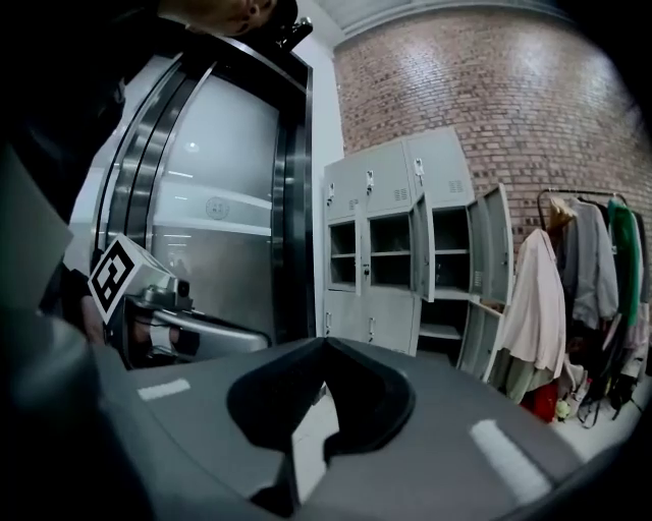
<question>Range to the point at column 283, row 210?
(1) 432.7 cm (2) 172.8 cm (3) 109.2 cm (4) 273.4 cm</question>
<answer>(3)</answer>
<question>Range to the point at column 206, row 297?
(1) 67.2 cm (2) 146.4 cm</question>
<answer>(1)</answer>
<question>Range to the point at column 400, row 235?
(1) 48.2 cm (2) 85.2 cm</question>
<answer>(2)</answer>
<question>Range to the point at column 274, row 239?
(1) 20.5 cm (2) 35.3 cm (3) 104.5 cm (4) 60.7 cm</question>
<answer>(3)</answer>
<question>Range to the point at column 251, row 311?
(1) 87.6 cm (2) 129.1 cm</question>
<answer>(1)</answer>
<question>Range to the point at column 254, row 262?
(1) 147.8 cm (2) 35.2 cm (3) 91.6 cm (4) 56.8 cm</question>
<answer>(3)</answer>
